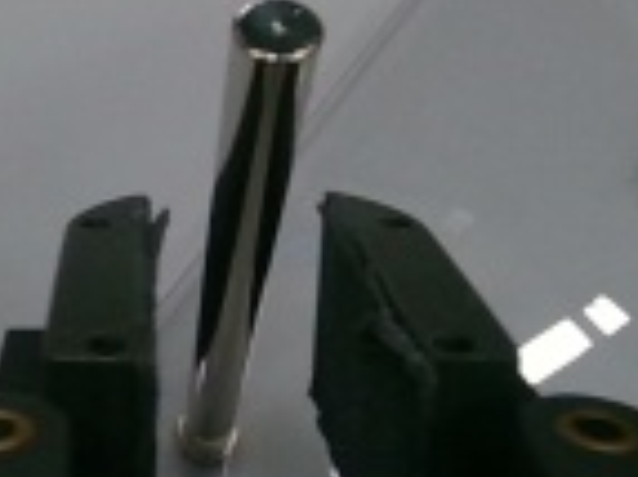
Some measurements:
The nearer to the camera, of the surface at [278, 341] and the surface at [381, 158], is the surface at [278, 341].
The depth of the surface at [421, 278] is 87 millimeters.
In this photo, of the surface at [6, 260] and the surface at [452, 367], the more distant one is the surface at [6, 260].
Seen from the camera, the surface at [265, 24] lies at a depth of 62 millimeters.
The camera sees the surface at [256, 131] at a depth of 67 millimeters.
